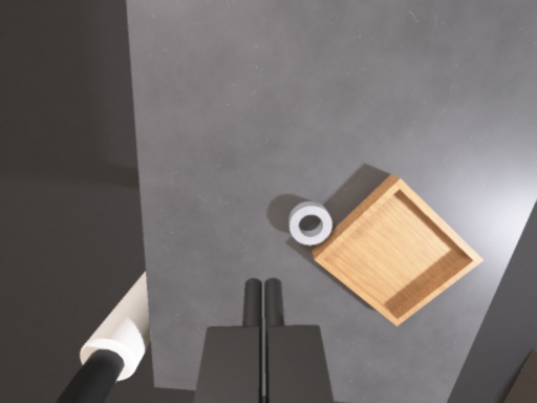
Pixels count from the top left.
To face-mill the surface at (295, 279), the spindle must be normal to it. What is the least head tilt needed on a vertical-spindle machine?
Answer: 0 deg.
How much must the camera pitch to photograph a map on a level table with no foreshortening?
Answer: 18 deg.
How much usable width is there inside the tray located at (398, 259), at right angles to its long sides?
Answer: 0.13m.
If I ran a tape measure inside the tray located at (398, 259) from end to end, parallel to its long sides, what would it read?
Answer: 0.15m.
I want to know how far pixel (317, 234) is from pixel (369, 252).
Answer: 0.08m.
